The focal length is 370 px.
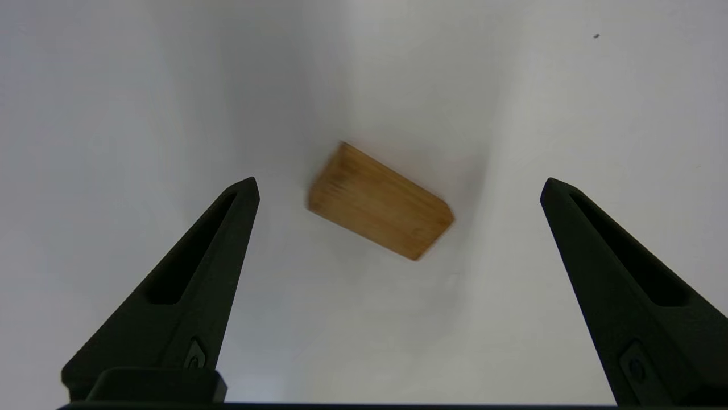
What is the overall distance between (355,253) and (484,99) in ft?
0.367

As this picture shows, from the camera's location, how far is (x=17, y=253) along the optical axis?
0.608ft

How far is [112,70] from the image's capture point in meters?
0.149

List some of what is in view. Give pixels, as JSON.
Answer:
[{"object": "slab", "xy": [380, 201]}]

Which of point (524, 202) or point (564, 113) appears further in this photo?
point (524, 202)

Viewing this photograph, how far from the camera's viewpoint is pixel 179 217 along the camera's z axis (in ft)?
0.624

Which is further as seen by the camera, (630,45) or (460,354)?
(460,354)

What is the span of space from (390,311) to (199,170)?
0.508 ft

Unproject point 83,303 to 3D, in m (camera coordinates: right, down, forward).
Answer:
(-0.162, 0.055, 0.209)

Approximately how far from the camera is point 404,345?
0.280 meters

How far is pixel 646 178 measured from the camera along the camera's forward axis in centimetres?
22.9

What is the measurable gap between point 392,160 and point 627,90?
130 mm

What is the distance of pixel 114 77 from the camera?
15.1 cm

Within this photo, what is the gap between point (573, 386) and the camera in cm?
36.3

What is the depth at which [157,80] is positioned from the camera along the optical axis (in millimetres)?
154

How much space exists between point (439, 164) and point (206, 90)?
0.393ft

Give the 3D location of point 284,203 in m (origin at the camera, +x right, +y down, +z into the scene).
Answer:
(-0.043, -0.002, 0.196)
